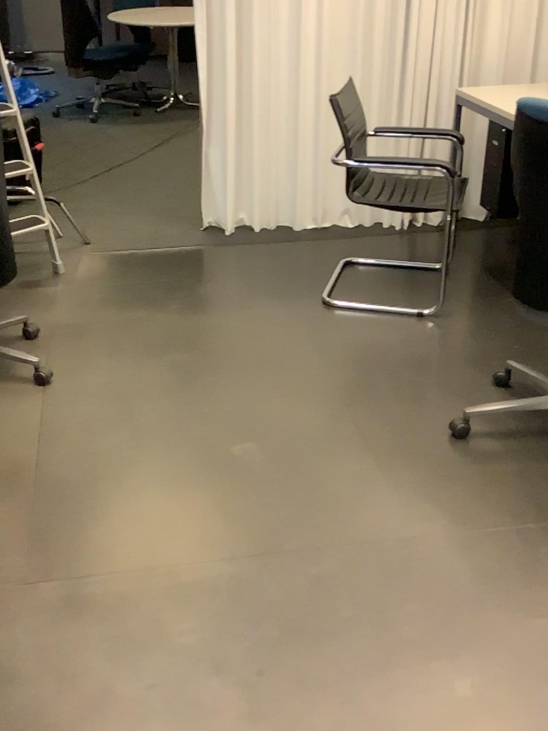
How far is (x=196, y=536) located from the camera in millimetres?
2415

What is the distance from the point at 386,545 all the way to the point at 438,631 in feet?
1.05

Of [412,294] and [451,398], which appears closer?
[451,398]

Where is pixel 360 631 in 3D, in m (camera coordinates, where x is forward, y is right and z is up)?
(2.11, 0.19, -0.59)

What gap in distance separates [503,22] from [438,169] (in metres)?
0.95

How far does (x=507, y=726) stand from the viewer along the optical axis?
188 centimetres

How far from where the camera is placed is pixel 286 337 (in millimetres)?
3491

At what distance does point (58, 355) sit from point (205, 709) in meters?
1.72

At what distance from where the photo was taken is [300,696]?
1.94 metres

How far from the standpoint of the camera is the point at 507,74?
4.40 meters

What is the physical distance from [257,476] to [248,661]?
0.72 m

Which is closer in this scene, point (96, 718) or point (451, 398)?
point (96, 718)

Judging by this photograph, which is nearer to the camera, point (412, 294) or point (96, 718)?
point (96, 718)

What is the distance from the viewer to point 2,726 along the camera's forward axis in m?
1.86

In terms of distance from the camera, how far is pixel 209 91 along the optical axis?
14.1ft

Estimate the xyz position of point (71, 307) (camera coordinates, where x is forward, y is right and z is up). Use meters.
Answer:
(3.71, -0.83, 0.24)

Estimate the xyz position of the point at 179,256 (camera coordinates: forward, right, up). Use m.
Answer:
(4.27, -0.45, 0.52)

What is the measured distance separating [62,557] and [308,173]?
8.90 ft

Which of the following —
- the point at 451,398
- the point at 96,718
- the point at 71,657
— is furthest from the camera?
the point at 451,398

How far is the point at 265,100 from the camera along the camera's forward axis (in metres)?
4.33

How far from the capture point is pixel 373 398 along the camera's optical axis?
3.08m

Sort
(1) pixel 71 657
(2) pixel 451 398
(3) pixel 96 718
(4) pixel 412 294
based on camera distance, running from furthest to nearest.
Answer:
(4) pixel 412 294 → (2) pixel 451 398 → (1) pixel 71 657 → (3) pixel 96 718

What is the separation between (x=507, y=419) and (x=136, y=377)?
1251mm
